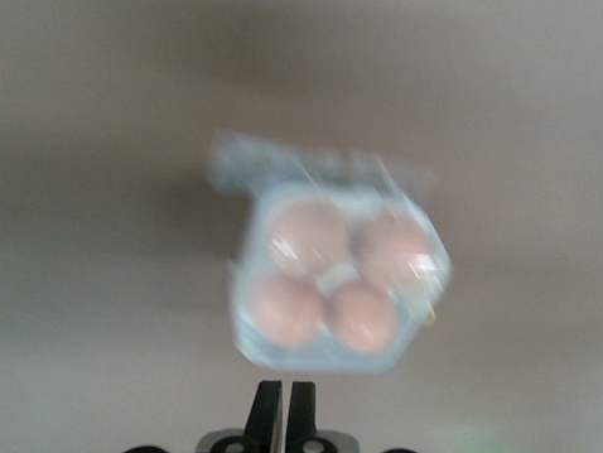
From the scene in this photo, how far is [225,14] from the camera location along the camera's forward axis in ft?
0.764

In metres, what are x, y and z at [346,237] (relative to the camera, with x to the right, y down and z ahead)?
(0.026, 0.007, 0.280)

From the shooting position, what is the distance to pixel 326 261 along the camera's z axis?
0.280m

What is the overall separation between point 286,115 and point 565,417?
496 millimetres

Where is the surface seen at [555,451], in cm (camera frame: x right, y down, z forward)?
(31.2, 27.6, 58.6)

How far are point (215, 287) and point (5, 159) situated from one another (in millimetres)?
138

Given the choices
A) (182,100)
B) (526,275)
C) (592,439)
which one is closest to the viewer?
(182,100)

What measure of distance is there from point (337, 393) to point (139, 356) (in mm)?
169

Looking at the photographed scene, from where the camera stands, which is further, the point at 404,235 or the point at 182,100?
the point at 404,235

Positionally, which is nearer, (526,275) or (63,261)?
(63,261)

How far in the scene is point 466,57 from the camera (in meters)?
0.273

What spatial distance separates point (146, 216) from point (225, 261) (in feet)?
0.189

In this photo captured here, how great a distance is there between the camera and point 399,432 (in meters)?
0.472

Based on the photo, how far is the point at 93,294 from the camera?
0.991ft

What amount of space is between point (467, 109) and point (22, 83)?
238 mm

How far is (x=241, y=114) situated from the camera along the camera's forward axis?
262 mm

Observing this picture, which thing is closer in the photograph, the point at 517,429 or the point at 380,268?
the point at 380,268

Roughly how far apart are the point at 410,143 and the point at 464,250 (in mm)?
107

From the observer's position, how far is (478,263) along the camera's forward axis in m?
0.368

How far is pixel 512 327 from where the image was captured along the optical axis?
1.383 ft

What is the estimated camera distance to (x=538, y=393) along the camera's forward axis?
0.494m

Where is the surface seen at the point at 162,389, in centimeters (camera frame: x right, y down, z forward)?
(-10.2, 12.0, 36.1)

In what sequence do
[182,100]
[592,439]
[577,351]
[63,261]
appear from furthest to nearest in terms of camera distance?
[592,439], [577,351], [63,261], [182,100]
